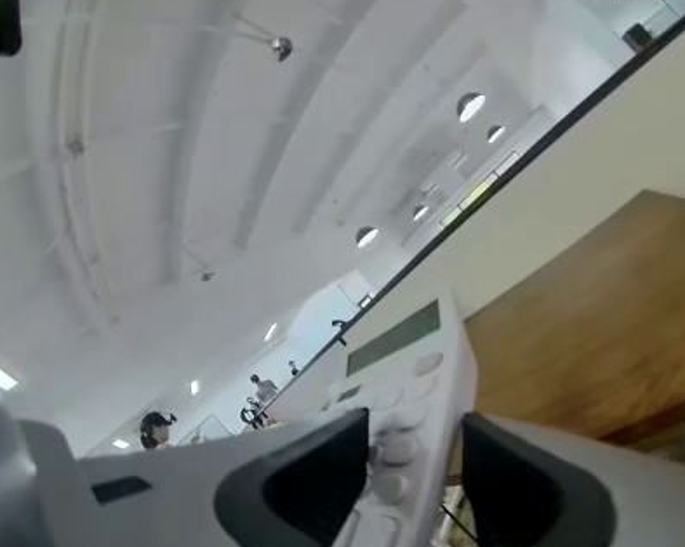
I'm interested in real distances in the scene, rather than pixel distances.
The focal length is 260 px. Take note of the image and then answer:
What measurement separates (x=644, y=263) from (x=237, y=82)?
3419 mm

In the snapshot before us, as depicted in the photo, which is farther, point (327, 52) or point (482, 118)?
point (482, 118)

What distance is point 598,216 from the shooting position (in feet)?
1.505

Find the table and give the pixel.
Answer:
[677, 308]

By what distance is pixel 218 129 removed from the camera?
2.833 metres

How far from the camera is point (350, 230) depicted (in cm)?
644.0

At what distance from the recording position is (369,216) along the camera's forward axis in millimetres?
6317

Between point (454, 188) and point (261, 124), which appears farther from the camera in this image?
point (454, 188)

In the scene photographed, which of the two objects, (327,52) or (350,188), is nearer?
(327,52)

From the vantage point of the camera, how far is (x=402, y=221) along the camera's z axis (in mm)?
6750

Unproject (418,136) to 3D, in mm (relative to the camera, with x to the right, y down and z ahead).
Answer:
(1380, -2755, 4715)

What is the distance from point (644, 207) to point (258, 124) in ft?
12.213

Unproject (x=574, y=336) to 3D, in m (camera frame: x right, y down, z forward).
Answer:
(0.340, 0.096, 0.286)

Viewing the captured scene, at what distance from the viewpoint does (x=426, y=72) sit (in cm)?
346.0

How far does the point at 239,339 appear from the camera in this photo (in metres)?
5.903

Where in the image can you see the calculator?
(402,429)

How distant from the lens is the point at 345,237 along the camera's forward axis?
6444mm

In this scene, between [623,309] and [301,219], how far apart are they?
209.13 inches

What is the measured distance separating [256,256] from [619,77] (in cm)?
519.2
